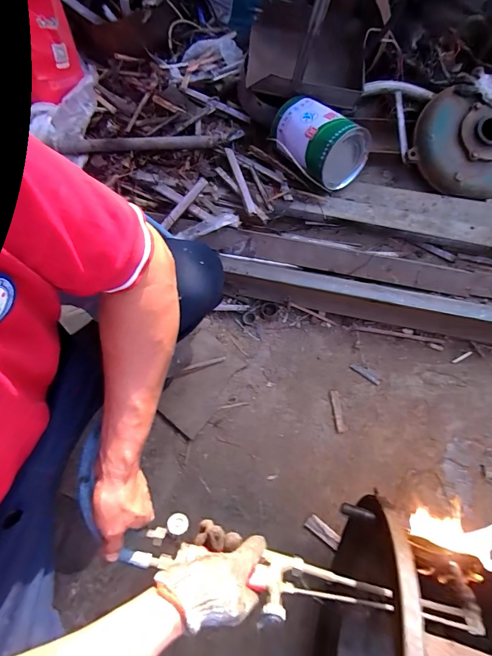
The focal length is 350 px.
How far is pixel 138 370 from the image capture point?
1.388 feet

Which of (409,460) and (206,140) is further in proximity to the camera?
(206,140)

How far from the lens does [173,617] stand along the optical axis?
435mm

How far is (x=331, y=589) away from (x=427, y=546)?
0.630ft

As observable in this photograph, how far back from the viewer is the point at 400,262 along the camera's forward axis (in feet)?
2.700

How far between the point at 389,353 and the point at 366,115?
2.417 feet

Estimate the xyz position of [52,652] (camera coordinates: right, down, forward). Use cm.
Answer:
(-18.6, 30.9, 40.8)

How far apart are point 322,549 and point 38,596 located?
477 millimetres

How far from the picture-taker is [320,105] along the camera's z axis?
83.9 cm

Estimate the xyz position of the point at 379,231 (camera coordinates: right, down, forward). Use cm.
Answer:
(36.0, -26.5, 90.2)

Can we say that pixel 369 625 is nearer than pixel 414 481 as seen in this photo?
Yes

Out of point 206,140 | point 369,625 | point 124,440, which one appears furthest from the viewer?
point 206,140

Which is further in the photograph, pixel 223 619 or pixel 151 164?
pixel 151 164

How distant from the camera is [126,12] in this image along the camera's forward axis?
957 mm

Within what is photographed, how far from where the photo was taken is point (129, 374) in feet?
1.391

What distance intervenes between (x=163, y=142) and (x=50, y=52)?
0.363 meters

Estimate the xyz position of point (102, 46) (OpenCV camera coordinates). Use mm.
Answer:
(-458, -904, 1040)

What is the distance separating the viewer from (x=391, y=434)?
30.57 inches

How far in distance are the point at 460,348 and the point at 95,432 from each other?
2.511ft

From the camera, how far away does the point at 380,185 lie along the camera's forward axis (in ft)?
3.021

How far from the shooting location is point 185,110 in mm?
978

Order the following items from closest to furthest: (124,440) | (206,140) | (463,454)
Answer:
(124,440)
(463,454)
(206,140)

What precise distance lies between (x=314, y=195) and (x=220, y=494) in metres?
0.724
